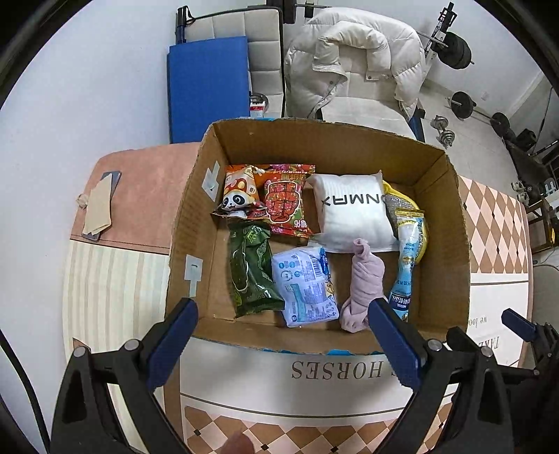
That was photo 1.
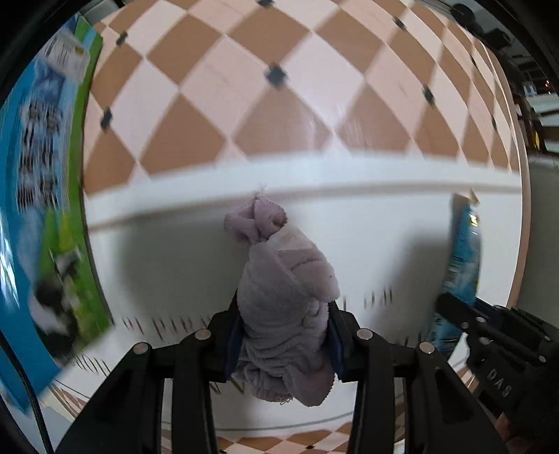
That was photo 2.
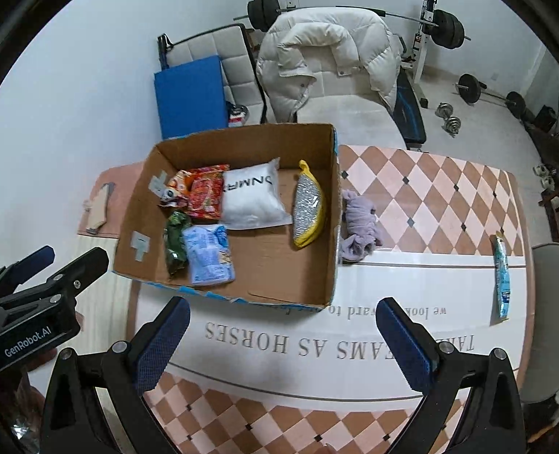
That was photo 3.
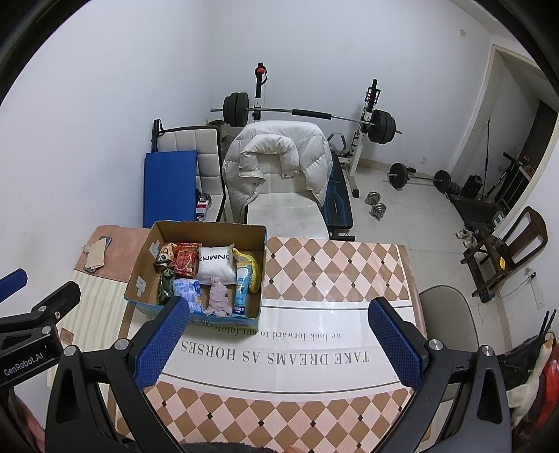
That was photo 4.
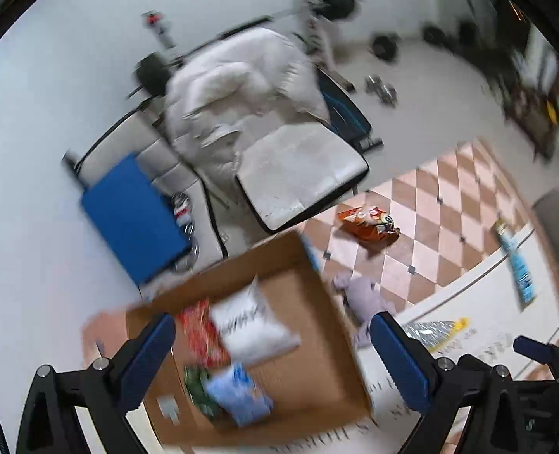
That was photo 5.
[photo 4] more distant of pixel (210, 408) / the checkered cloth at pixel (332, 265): the checkered cloth at pixel (332, 265)
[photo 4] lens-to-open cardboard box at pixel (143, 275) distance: 19.2 inches
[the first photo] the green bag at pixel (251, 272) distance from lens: 9.1 inches
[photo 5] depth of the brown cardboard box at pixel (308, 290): 13.7 inches
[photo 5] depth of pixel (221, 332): 12.5 inches
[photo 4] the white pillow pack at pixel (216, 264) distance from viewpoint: 20.9 inches
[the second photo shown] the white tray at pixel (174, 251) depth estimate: 3.9 inches
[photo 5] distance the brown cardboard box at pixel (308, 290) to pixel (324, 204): 18.8 inches
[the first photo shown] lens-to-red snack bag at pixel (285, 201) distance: 10.8 inches
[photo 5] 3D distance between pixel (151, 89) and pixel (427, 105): 69.7 inches
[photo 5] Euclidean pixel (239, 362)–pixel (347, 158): 27.6 inches
